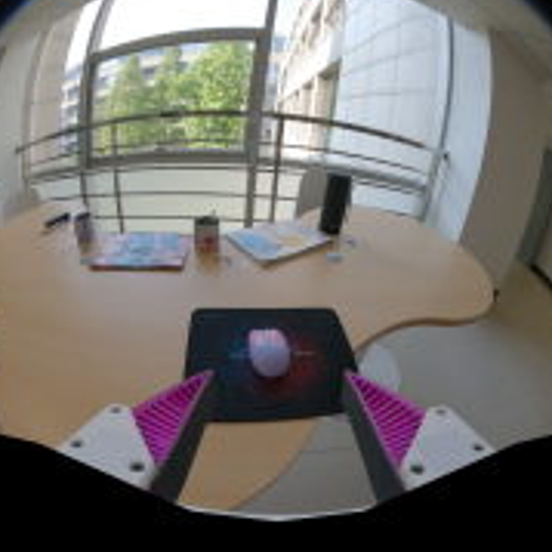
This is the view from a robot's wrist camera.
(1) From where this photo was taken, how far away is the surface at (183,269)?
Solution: 25.5 in
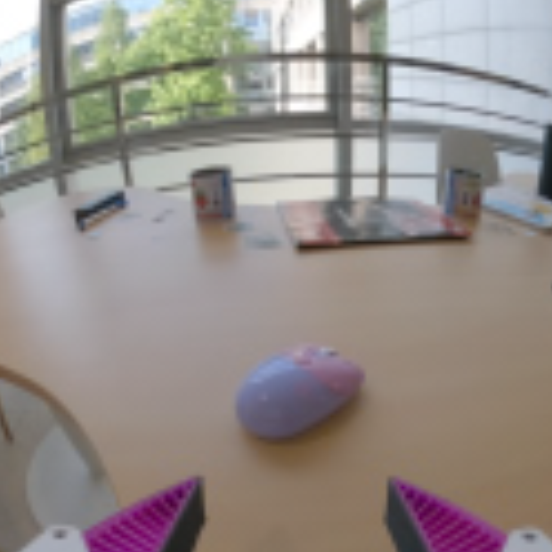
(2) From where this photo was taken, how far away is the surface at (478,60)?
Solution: 70.1 in
